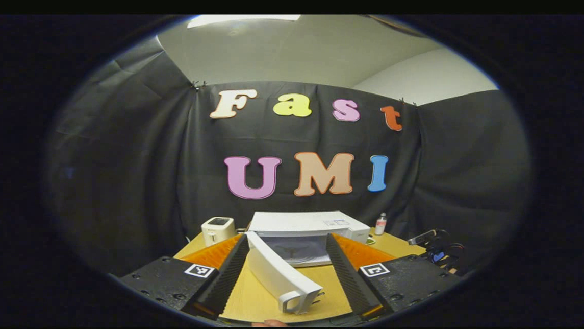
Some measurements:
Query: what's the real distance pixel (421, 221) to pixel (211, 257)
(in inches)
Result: Just about 51.4 inches.
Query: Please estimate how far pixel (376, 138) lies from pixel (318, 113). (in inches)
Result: approx 16.2 inches
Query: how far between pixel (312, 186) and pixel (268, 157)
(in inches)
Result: Just about 11.7 inches.
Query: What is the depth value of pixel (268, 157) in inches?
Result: Pixel (268, 157) sits about 32.9 inches away.
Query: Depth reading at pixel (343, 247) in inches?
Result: Estimated at 4.0 inches.
